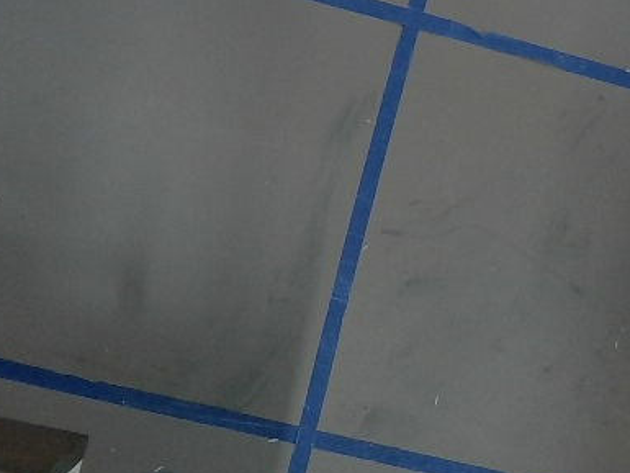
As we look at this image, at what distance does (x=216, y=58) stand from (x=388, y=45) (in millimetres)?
94

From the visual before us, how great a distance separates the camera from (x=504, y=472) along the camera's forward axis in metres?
0.43

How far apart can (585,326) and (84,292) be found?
276 millimetres

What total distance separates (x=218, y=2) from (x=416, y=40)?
0.359 feet

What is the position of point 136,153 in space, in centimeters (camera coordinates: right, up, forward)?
(-9.5, 4.5, 40.8)

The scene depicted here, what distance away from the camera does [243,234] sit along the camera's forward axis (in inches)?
16.25

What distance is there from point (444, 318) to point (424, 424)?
6.0 cm

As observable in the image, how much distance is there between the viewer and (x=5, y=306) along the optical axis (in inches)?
16.02

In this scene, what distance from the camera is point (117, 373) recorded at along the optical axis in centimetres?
41.1

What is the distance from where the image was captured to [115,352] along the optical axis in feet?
1.35

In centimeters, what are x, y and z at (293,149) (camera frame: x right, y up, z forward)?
(-1.1, 4.7, 41.3)

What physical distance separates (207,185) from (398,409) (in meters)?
0.16

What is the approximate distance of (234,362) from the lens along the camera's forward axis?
1.361 ft

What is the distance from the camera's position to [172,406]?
0.41 metres

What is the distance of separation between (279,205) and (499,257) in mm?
126

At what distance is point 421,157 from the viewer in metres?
0.42

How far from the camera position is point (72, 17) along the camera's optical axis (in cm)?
40.4

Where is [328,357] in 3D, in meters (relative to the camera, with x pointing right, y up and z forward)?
(0.007, -0.066, 0.418)
